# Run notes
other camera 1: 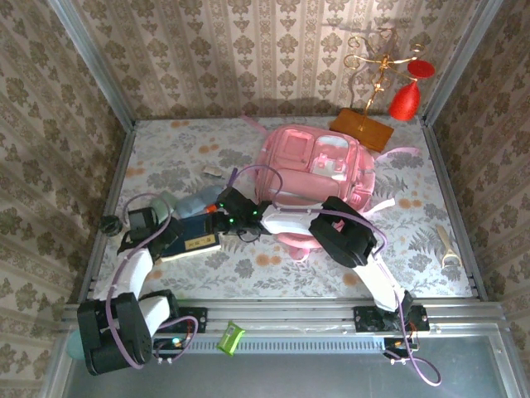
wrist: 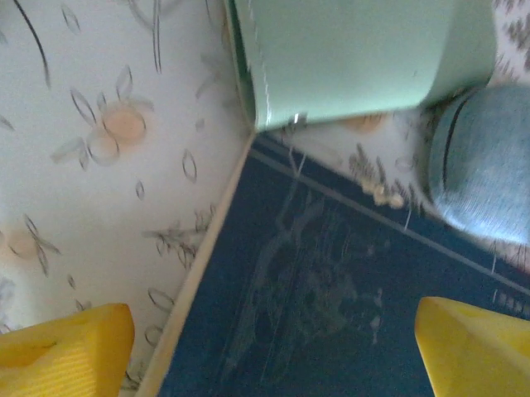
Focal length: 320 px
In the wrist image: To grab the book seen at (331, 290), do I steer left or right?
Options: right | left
right
